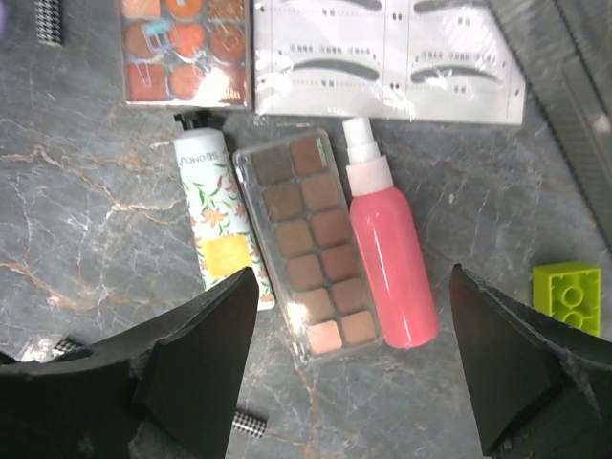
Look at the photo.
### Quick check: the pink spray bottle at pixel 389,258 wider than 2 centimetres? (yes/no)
yes

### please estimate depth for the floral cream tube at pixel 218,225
21.9 centimetres

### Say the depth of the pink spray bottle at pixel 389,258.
21.9 centimetres

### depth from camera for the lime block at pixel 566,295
24.6 centimetres

